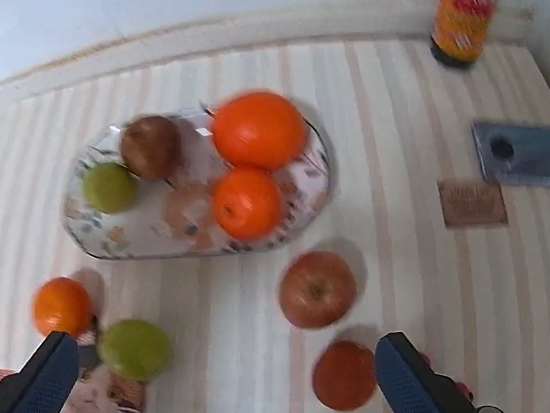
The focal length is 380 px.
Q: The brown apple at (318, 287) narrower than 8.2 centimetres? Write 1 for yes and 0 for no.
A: 1
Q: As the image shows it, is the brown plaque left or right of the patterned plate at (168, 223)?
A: right
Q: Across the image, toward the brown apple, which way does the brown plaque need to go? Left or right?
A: left
